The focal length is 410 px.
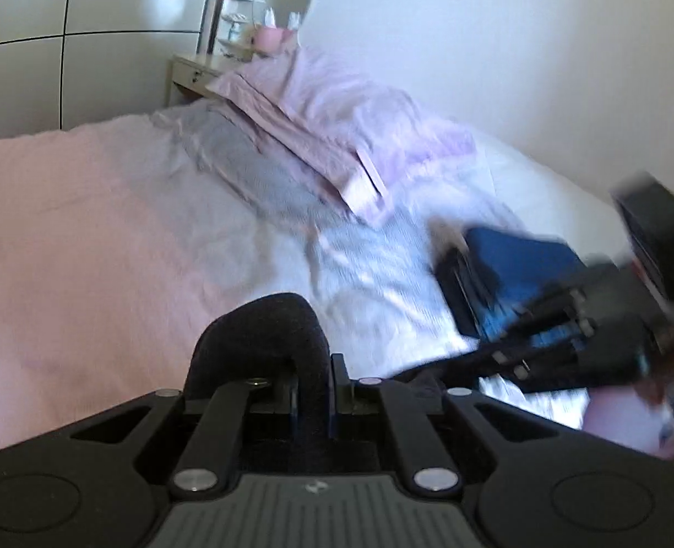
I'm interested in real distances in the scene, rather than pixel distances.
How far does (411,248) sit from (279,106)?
0.505m

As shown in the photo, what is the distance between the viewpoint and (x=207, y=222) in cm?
78.9

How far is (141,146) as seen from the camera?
0.953m

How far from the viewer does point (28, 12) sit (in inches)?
43.72

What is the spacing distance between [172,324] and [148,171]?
0.489 metres

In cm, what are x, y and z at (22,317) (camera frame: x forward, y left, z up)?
(48.1, 46.5, -6.2)

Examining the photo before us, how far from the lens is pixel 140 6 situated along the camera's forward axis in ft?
4.995

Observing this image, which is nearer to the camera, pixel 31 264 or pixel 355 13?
pixel 31 264

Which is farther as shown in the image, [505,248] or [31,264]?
[505,248]

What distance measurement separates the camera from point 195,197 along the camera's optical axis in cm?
85.2

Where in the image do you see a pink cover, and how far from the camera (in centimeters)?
(49, 253), 59.8 centimeters

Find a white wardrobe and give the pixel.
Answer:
(21, 21)

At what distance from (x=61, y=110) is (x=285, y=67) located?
49.80 inches

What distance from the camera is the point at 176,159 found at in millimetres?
952

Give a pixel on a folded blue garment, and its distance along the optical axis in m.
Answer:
(511, 275), 0.748 m

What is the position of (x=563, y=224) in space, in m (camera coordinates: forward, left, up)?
(0.952, -0.587, 0.129)

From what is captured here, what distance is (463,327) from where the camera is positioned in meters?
0.742

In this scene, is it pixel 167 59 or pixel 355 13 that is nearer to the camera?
pixel 355 13

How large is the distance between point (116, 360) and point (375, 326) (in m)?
0.406

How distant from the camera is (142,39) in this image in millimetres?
1642
